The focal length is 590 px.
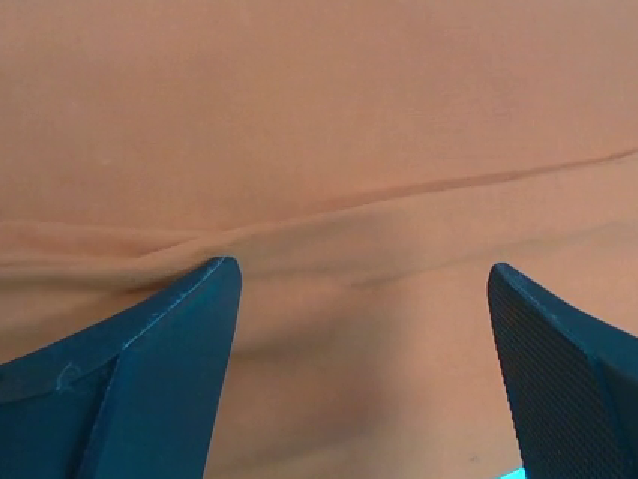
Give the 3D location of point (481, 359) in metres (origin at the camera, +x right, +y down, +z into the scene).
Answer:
(0.054, 0.040, 0.194)

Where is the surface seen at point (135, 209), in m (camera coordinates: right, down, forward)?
(-0.043, -0.007, 0.143)

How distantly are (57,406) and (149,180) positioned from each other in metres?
0.08

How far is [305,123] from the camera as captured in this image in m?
0.16

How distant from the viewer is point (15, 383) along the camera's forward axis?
0.249 ft

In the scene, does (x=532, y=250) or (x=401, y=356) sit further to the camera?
(x=532, y=250)

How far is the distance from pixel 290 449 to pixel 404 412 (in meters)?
0.04

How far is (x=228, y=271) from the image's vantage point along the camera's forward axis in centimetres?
14.5

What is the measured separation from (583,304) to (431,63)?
0.11m

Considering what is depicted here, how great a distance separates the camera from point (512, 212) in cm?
19.3

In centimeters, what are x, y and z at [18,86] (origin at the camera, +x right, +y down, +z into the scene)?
(-6.5, -3.4, 13.1)

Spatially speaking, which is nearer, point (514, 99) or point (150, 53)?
point (150, 53)

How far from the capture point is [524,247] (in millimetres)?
198

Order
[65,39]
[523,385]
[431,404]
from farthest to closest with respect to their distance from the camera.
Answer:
[431,404]
[65,39]
[523,385]

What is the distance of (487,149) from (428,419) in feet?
0.29

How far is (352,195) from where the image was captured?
167mm

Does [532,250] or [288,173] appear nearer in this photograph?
[288,173]

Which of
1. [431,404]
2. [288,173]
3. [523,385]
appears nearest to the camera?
[523,385]

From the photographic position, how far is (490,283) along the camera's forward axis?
0.15 metres

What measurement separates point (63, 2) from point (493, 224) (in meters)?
0.14

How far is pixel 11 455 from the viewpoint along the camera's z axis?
6.1 cm

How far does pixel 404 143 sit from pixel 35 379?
12.3 centimetres

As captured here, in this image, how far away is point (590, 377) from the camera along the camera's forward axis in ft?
0.26
